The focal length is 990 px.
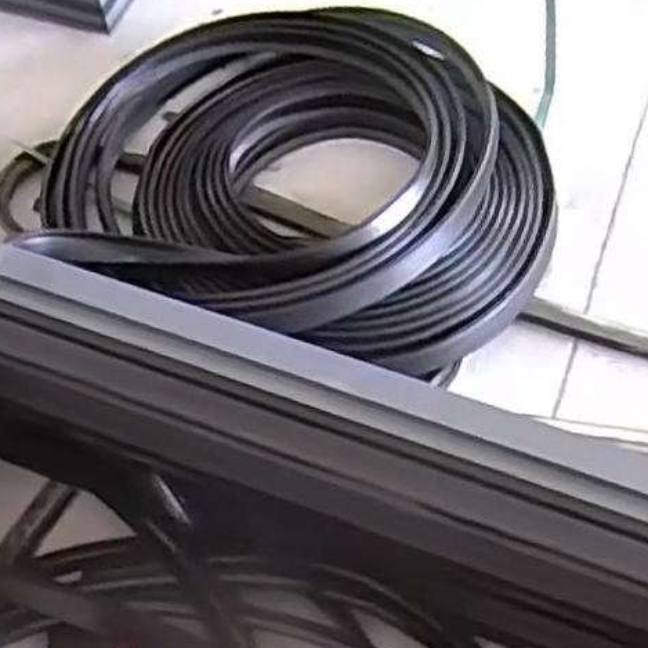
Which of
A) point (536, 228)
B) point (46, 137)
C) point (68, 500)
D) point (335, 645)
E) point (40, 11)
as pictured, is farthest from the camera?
point (40, 11)

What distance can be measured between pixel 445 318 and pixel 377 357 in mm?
77

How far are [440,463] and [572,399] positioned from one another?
1.077 feet

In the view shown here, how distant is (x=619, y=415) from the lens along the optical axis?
95.2 centimetres

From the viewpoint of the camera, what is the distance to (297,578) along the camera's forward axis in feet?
2.608

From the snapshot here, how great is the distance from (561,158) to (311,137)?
27.7 cm

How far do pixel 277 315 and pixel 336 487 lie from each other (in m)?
0.244

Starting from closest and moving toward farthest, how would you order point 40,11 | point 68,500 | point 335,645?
1. point 335,645
2. point 68,500
3. point 40,11

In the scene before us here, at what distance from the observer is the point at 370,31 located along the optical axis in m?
1.132

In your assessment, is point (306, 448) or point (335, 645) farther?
point (335, 645)

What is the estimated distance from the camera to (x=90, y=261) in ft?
2.996

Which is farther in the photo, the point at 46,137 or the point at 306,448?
the point at 46,137

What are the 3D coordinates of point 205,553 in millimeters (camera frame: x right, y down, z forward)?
(-97, 187, 797)

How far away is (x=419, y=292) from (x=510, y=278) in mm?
97

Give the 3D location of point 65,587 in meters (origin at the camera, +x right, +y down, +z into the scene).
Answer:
(-0.220, 0.225, 0.830)

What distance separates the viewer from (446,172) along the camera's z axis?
3.292 feet

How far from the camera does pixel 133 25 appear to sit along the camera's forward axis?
123.3cm

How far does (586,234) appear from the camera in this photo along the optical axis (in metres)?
1.058

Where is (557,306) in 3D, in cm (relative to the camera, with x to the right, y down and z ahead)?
(23.5, -1.8, 101.0)

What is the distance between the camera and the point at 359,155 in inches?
43.10

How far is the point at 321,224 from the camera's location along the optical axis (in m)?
1.098

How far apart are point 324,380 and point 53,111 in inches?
24.78

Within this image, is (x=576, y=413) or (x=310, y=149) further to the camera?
(x=310, y=149)
